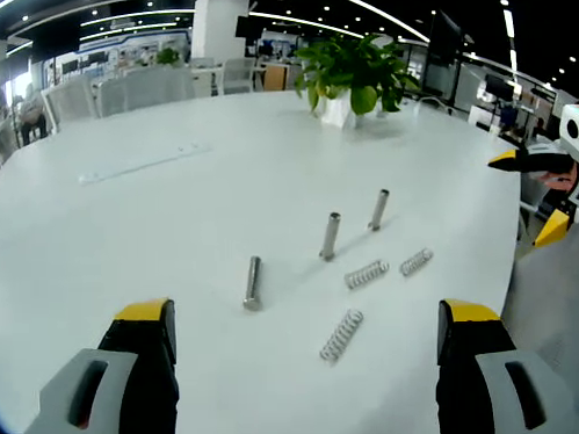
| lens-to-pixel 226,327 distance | 19cm |
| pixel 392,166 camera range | 49cm |
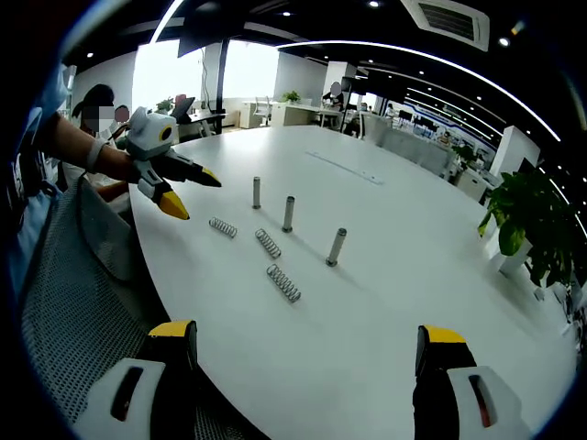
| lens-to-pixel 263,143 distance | 69cm |
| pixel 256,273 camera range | 24cm |
